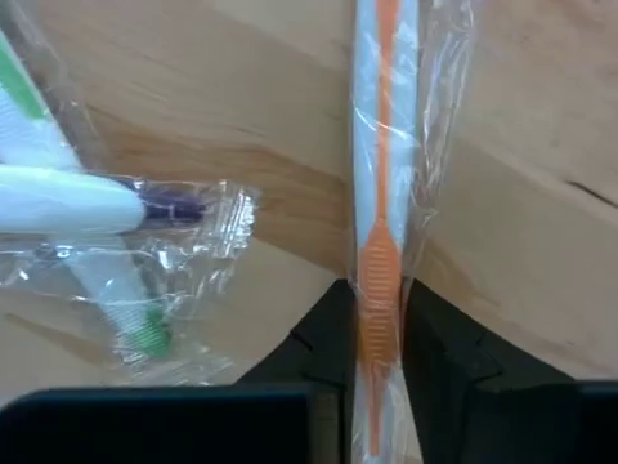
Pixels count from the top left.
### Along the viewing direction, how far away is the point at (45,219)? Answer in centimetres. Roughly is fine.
Estimated at 9 cm.

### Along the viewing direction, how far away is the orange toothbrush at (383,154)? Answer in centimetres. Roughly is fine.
Estimated at 9 cm.

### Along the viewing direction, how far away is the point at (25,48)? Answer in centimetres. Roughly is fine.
Estimated at 9 cm.

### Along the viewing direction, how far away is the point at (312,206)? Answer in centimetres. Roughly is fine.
Estimated at 10 cm.

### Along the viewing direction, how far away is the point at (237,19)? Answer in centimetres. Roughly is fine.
Estimated at 9 cm.

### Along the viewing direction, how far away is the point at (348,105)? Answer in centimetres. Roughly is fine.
Estimated at 10 cm.

